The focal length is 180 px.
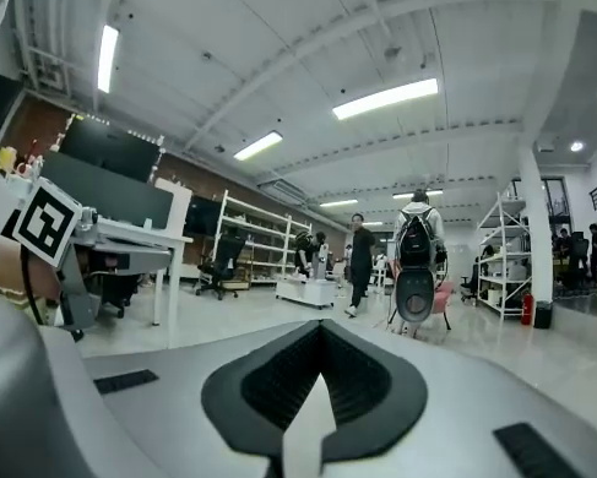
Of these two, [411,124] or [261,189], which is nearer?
[411,124]

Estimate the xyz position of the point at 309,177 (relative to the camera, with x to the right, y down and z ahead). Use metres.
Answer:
(0.264, -1.586, 4.571)

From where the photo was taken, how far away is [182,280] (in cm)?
361.5

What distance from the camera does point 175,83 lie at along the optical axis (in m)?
1.988

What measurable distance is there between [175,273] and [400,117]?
315.2cm

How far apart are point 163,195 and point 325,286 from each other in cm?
249.4

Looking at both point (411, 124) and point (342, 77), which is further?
point (411, 124)

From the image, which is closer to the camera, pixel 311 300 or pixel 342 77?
pixel 342 77

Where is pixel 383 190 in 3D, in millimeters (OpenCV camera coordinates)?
(2219, -1283, 4452)

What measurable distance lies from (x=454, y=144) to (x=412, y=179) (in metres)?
1.469

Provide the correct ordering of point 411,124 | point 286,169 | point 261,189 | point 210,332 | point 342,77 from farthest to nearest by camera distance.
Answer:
point 261,189 > point 286,169 > point 411,124 > point 342,77 > point 210,332

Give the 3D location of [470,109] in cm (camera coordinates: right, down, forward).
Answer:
(226.7, -175.9, 152.1)

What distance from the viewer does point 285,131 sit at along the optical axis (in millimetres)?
2961

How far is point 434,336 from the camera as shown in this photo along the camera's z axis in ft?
5.105

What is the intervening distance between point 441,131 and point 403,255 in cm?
225.2

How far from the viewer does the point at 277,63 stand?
1518 millimetres

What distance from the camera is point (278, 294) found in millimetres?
3363

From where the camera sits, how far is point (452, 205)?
171.04 inches

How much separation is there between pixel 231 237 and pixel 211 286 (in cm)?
91.7

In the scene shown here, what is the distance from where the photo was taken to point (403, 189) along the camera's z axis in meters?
4.118

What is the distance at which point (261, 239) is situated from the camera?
4.920 meters

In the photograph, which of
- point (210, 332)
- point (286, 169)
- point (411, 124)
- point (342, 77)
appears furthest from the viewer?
point (286, 169)

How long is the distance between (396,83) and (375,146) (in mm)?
1218
